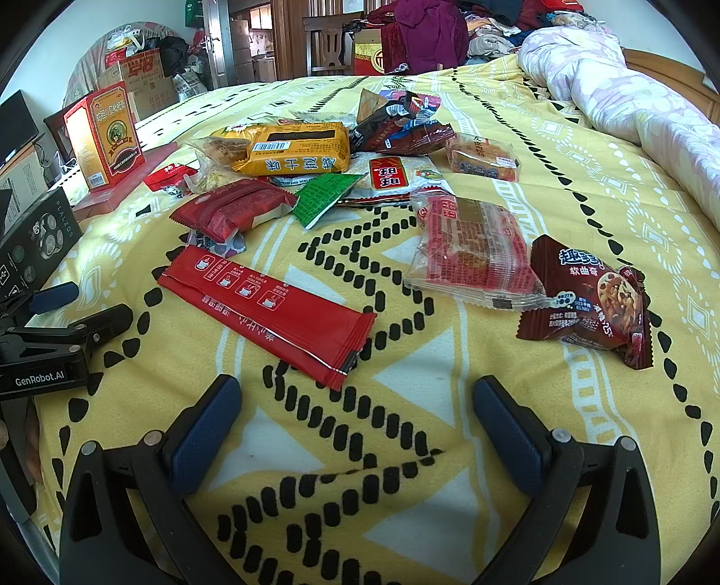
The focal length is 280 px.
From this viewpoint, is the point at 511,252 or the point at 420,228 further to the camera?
the point at 420,228

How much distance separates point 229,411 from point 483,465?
0.310 ft

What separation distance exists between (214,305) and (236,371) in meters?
0.04

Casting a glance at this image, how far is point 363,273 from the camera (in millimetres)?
137

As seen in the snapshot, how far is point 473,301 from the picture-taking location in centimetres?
11.9

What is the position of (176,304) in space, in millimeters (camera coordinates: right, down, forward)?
(-103, 3, 131)

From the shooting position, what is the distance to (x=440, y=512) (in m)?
0.07

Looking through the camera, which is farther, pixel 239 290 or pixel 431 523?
pixel 239 290

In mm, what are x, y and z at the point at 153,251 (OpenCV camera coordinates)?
(-154, -36, 161)

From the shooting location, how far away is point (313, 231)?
6.23 inches

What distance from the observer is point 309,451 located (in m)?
0.09

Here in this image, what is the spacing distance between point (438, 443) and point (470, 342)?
4.5 cm

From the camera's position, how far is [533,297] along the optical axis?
0.365ft

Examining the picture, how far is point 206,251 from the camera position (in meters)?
0.14

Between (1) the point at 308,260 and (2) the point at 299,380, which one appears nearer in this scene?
(2) the point at 299,380

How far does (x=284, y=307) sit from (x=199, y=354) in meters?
0.05

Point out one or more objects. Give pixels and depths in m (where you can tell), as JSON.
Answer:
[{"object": "rolled quilt", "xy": [630, 104]}, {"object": "long red sachet", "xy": [269, 311], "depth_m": 0.116}, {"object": "yellow biscuit pack", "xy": [297, 148], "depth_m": 0.192}, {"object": "brown cookie packet", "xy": [590, 302], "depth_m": 0.102}, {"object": "yellow patterned blanket", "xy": [450, 404], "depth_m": 0.096}, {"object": "clear red-printed cake packet", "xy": [471, 253]}]

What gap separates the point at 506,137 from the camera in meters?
0.30
